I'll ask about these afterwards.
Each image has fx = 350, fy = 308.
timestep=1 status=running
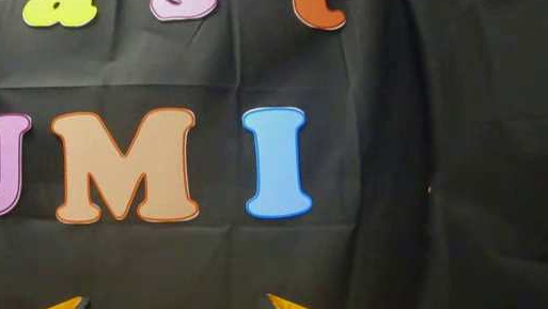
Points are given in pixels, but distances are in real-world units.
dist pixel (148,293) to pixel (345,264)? 44.8 centimetres
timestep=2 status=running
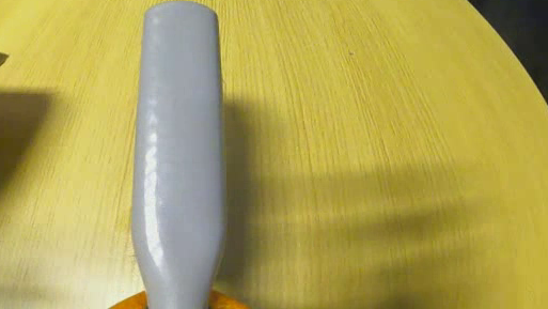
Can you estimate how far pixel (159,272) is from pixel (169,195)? 2.7 centimetres
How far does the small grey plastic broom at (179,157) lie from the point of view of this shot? 10.8 centimetres
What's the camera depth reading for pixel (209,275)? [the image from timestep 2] 10.1 centimetres
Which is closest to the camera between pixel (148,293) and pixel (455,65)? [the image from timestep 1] pixel (148,293)
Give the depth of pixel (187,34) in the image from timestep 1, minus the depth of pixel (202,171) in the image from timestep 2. 65.9 centimetres
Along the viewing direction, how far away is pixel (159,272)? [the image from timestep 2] 9.6 centimetres
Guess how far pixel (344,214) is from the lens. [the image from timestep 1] 78.3 centimetres
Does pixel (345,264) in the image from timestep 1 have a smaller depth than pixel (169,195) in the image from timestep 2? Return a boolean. false
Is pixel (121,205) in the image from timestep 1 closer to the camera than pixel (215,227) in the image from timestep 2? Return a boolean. false
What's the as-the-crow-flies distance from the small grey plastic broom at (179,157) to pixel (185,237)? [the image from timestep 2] 2.8 centimetres
